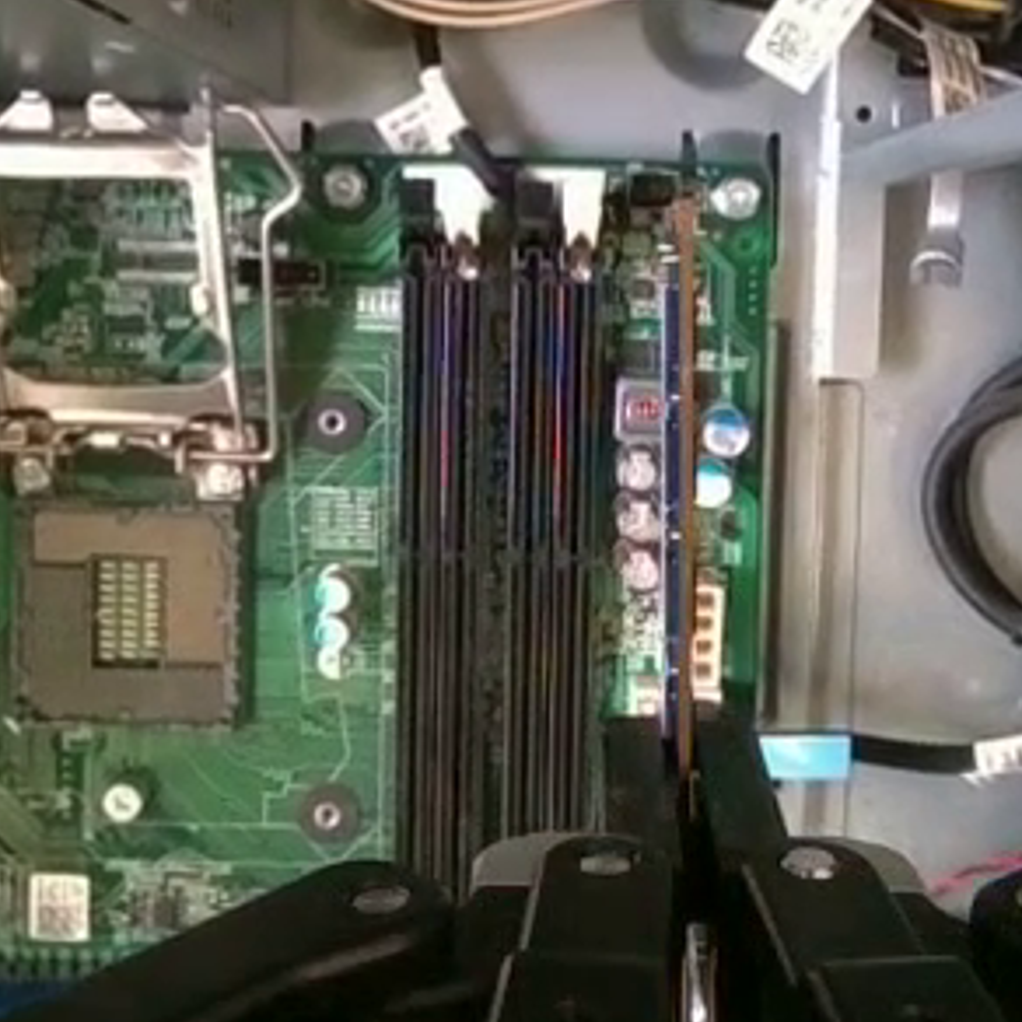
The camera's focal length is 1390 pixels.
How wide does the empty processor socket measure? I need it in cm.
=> About 4.0 centimetres
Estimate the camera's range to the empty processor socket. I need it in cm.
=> About 25.6 centimetres
